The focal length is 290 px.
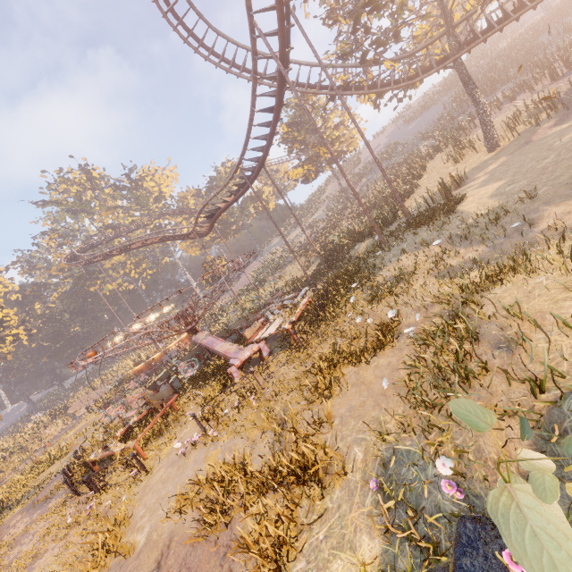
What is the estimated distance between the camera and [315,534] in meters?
3.98

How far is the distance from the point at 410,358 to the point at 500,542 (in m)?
3.49

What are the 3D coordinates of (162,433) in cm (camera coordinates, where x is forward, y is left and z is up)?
(1018, 441, -526)

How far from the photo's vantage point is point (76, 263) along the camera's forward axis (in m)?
38.5

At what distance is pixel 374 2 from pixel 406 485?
70.1 ft

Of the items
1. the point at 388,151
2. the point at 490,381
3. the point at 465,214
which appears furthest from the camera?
the point at 388,151

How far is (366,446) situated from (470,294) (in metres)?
3.78

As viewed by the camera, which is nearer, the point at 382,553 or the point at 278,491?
the point at 382,553

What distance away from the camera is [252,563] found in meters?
4.13

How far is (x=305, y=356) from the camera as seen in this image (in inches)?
344

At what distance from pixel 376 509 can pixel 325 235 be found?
3300cm

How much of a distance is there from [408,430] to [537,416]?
59.6 inches

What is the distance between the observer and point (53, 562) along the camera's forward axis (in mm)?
6660

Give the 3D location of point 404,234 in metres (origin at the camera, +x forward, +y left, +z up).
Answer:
(13.74, -5.69, 2.47)

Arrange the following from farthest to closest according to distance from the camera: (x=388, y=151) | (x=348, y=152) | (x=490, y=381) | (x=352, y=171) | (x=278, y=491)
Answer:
(x=352, y=171)
(x=388, y=151)
(x=348, y=152)
(x=278, y=491)
(x=490, y=381)

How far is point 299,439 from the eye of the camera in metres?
5.61

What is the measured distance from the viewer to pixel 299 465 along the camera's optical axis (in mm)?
4883

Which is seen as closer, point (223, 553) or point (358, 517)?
point (358, 517)

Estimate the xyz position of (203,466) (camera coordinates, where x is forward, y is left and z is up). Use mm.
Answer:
(6711, 1940, -4226)

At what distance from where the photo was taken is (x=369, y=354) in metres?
6.94

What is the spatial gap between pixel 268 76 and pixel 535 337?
16.2 m

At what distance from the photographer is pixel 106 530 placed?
6430mm
